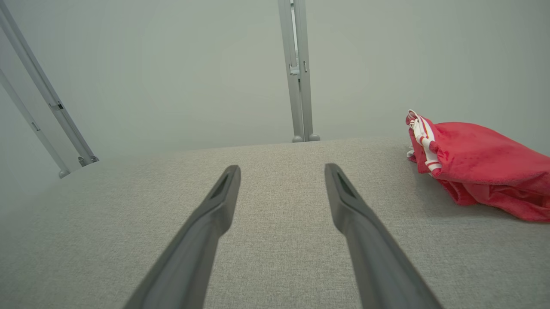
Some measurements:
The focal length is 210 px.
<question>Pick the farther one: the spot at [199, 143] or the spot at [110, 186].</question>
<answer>the spot at [199, 143]</answer>
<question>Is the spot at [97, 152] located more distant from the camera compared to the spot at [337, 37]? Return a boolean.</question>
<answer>true</answer>
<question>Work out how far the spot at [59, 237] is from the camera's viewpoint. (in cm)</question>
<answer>31.8 cm</answer>
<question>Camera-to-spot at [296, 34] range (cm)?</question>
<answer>65.4 cm</answer>
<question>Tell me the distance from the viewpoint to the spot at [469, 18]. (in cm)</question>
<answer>57.2 cm</answer>
